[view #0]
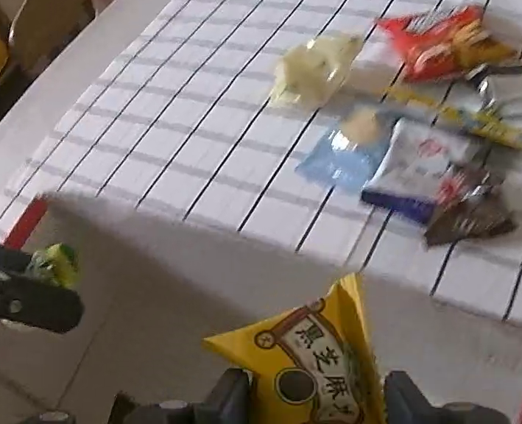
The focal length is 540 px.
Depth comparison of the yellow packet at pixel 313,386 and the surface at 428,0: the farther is the surface at 428,0.
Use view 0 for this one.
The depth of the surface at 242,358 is 140 mm.
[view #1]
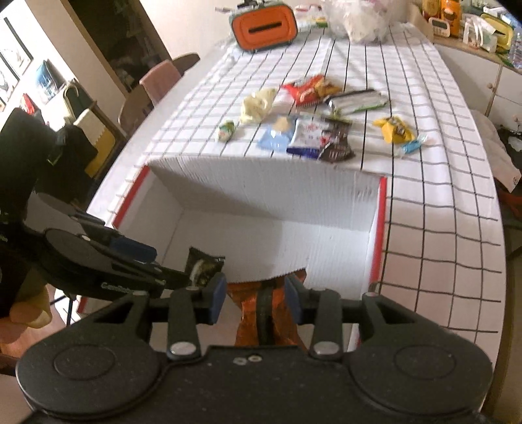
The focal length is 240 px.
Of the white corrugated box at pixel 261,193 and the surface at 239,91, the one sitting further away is the surface at 239,91.
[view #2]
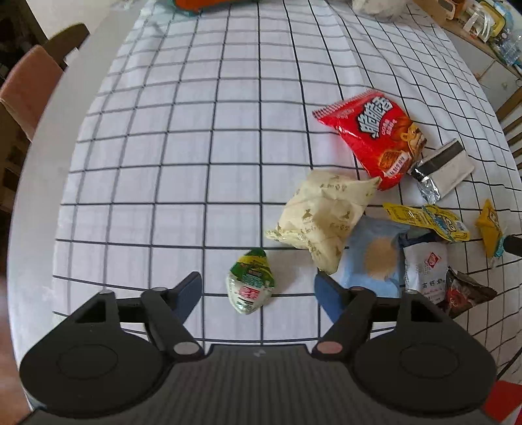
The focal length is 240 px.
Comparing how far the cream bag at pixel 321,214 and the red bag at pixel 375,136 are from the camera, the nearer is the cream bag.
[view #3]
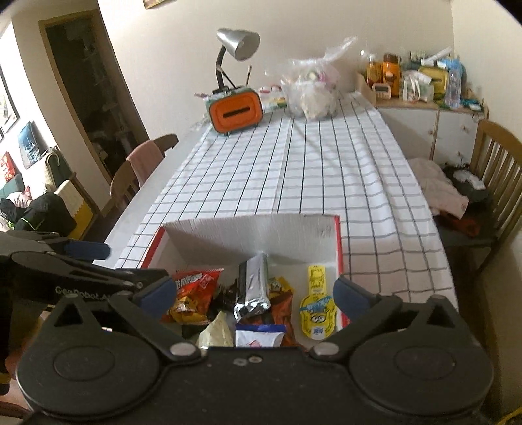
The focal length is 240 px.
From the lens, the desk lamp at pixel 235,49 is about 741 mm away.
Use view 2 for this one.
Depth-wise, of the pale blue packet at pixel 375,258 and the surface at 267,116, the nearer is the pale blue packet at pixel 375,258.
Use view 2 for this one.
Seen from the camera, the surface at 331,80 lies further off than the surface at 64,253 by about 64 mm.
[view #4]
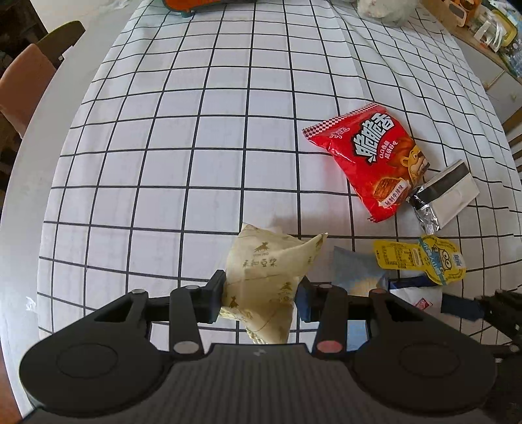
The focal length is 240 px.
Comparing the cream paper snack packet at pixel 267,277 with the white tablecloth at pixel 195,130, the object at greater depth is the white tablecloth.
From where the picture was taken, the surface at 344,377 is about 48 mm away.
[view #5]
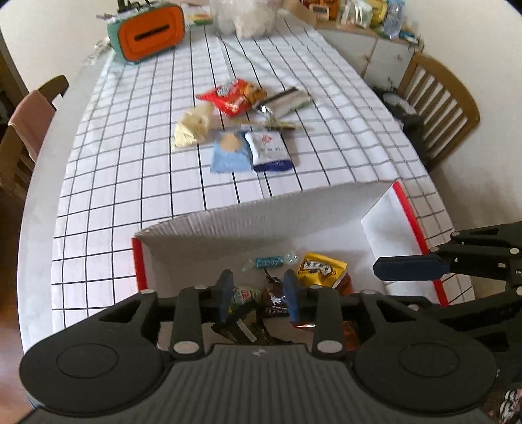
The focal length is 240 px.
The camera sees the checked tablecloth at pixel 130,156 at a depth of 365 mm.
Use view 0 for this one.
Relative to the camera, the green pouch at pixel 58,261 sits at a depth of 222 mm.
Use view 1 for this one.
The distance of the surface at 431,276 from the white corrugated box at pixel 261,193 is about 224 mm.
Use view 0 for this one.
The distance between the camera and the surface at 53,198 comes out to 300 mm.
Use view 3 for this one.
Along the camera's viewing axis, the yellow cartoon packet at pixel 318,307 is 322 mm out.
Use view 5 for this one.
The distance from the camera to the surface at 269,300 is 255 mm.
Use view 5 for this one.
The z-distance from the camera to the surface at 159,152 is 371 mm.
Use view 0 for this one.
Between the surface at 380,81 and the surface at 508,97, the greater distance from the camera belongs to the surface at 380,81.
